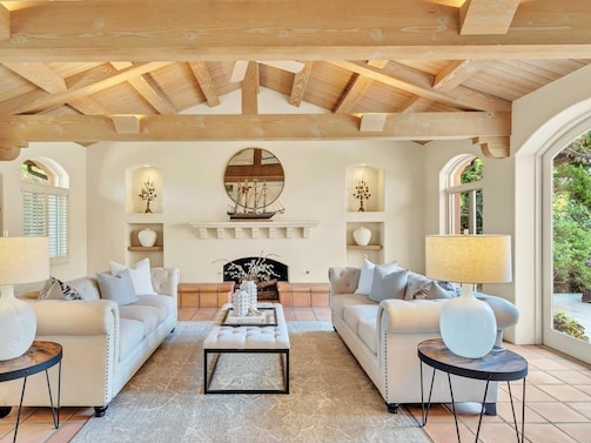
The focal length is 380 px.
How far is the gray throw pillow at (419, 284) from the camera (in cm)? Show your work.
Opposite edges: (415, 272), (409, 300)
True size ≈ 28.1 cm
Apparent size = √((415 − 409)² + (300 − 272)²) = 29 px
Depth = focal length × true size / apparent size = 380 × 28.1 / 29 = 368.2 cm
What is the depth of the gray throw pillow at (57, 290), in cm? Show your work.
Opposite edges: (38, 296), (82, 298)
True size ≈ 36.4 cm
Apparent size = √((82 − 38)² + (298 − 296)²) = 44 px
Depth = focal length × true size / apparent size = 380 × 36.4 / 44 = 314.4 cm
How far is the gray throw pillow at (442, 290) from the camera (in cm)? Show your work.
Opposite edges: (427, 290), (458, 290)
True size ≈ 27.4 cm
Apparent size = 458 − 427 = 31 px
Depth = focal length × true size / apparent size = 380 × 27.4 / 31 = 335.9 cm
